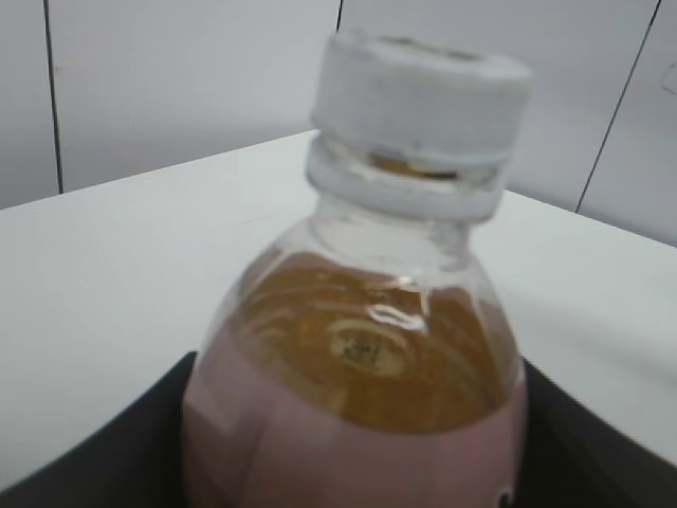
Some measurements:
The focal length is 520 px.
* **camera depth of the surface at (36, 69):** 503 millimeters.
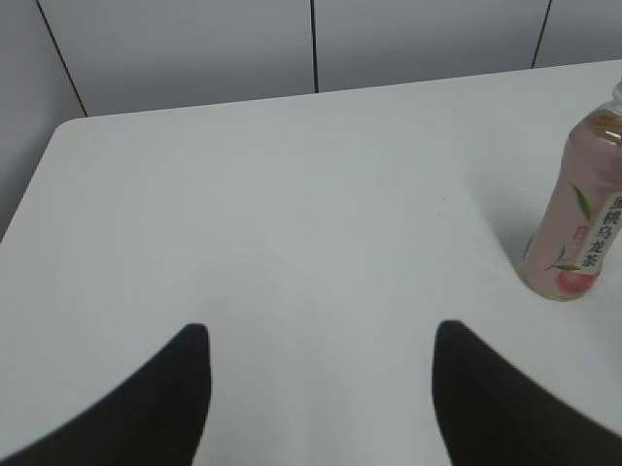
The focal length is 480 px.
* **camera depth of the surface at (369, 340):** 422 millimeters.
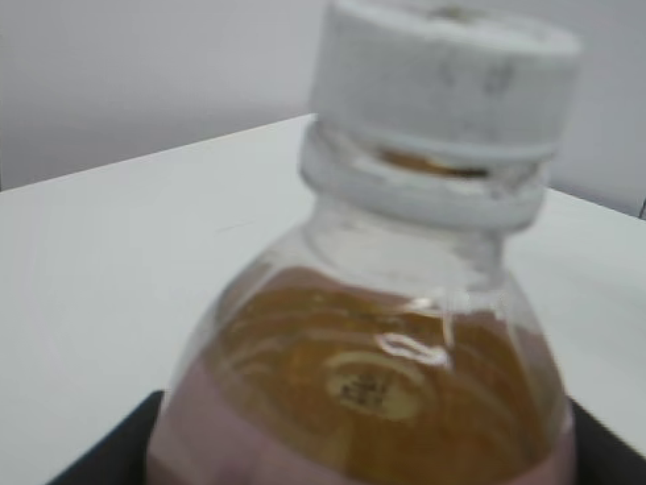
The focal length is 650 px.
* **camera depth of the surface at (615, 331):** 450 millimeters.
